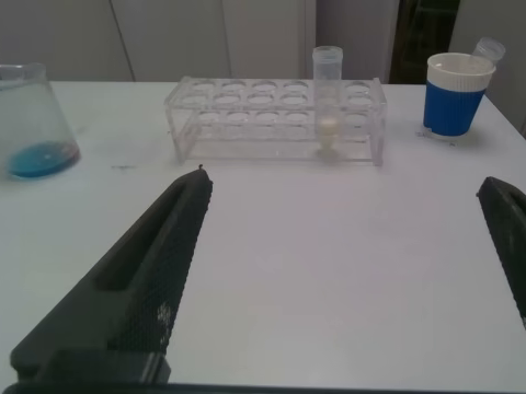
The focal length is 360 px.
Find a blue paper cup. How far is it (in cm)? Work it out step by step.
Pixel: (447, 96)
Endpoints: (456, 137), (462, 54)
Span in the image = √((462 - 456)² + (137 - 54)²) = 83 px
Physical span ≈ 10.3 cm
Distance from the camera = focal length × physical span / span in the image = 360 × 10.3 / 83 = 44.7 cm
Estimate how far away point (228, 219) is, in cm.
34.2
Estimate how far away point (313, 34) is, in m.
1.044
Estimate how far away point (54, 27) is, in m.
1.181
